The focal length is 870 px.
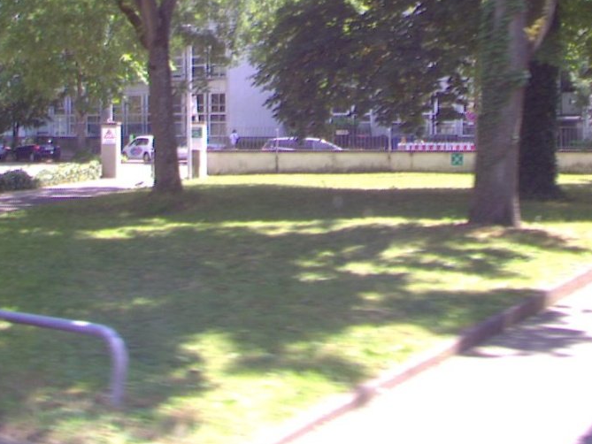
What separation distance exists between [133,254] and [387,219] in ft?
15.2

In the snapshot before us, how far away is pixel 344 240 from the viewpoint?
10480 millimetres

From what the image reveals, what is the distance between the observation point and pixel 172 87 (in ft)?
53.4

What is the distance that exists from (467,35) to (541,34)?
4.45 meters

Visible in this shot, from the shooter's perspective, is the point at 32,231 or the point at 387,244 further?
the point at 32,231

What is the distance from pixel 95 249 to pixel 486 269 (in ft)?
14.5

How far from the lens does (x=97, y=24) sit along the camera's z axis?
19.8m

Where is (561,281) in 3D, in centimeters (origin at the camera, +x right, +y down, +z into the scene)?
(254, 54, 835)

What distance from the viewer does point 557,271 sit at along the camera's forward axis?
8680mm

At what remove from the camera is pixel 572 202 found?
17159 millimetres

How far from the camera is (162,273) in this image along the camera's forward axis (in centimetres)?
842

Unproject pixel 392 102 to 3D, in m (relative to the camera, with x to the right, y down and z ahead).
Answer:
(1.98, -2.36, 17.57)

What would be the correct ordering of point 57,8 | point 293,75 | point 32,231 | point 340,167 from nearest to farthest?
1. point 32,231
2. point 57,8
3. point 293,75
4. point 340,167

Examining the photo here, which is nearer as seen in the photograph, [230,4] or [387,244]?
[387,244]

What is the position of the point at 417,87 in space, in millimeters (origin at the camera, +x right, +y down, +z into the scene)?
(3029, -3213, 21330)

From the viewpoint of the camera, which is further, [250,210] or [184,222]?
[250,210]

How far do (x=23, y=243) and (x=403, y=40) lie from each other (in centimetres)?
914

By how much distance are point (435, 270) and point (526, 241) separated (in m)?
2.29

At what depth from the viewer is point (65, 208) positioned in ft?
51.7

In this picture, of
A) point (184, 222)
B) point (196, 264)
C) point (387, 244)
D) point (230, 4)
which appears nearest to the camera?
point (196, 264)

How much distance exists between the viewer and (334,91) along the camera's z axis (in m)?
19.1

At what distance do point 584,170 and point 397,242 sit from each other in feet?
67.7

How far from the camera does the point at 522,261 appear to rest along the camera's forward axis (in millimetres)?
9101
